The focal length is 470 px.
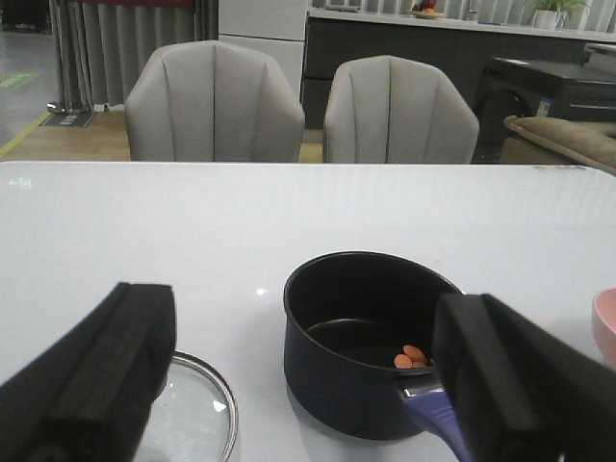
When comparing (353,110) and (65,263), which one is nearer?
(65,263)

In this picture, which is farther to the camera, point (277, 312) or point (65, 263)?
point (65, 263)

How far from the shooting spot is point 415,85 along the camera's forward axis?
143.4cm

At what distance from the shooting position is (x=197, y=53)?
1.321m

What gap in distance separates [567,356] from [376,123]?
4.582ft

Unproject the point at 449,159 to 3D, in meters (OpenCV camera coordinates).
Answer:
(0.423, -0.152, 1.428)

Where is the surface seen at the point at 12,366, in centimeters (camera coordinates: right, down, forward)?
(-26.8, 14.1, 42.9)

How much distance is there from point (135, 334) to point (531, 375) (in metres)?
0.070

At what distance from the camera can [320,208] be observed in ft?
2.576

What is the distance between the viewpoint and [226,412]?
1.323 ft

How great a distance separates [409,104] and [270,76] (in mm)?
429

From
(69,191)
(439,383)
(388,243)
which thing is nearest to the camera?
(439,383)

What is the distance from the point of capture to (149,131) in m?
1.240

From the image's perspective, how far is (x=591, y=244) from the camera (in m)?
0.748

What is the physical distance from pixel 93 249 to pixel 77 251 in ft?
0.062

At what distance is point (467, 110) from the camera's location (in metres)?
1.392

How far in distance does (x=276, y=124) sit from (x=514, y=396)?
4.212ft

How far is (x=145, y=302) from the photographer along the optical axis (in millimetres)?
96

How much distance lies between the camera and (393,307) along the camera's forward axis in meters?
0.496

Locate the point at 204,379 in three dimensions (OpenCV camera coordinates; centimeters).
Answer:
(-9.5, 15.5, 43.3)

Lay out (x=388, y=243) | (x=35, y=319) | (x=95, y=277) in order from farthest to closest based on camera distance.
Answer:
(x=388, y=243) → (x=95, y=277) → (x=35, y=319)

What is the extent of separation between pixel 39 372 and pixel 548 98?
2209 millimetres
